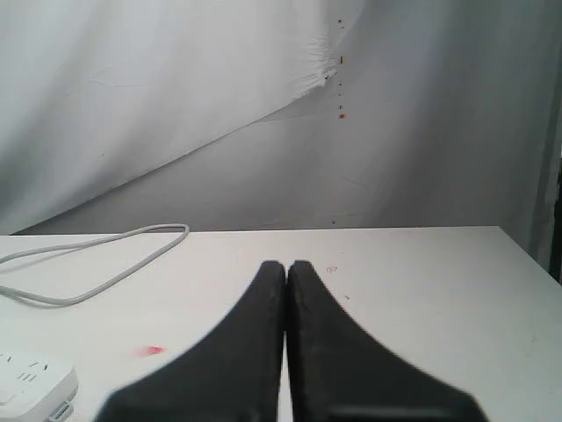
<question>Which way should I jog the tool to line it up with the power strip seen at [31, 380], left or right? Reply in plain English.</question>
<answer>From the hand's current position, the power strip seen at [31, 380] is to the left.</answer>
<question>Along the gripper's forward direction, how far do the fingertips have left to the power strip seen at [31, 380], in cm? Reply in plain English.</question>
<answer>Depth-wise, along the approach, the power strip seen at [31, 380] lies in front of the fingers by 19.7 cm.</answer>
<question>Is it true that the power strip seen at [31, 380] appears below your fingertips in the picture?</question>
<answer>Yes.</answer>
